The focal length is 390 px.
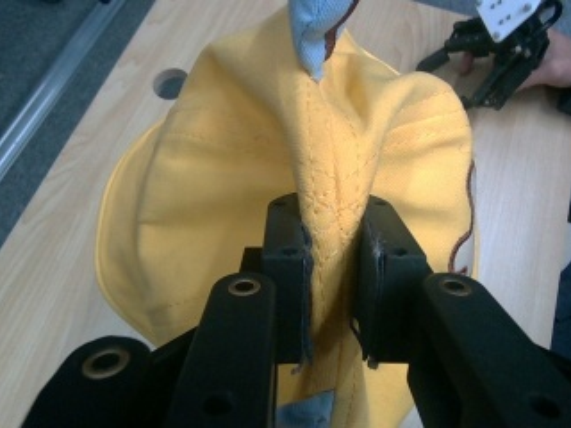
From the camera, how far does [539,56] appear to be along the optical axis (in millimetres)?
410

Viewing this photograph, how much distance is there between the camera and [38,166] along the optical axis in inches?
45.84

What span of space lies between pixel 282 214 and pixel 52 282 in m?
0.423

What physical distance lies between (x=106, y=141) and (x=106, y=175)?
0.048 metres

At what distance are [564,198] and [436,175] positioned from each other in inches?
16.85

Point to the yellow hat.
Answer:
(288, 141)

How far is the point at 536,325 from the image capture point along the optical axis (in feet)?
1.334

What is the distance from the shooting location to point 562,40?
0.432 m

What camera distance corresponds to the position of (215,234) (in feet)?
0.478

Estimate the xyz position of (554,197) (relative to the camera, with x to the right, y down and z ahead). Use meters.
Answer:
(0.320, -0.020, 0.454)

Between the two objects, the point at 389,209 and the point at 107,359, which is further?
the point at 389,209

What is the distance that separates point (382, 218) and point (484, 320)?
38 millimetres

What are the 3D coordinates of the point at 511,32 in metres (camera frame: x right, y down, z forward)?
(0.228, -0.183, 0.385)

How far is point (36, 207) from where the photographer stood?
1.499 feet

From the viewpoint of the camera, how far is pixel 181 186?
0.147 meters

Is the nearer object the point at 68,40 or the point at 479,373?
the point at 479,373

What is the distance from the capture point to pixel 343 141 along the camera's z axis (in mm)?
93

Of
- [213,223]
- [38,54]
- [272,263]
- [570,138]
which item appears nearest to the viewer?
[272,263]
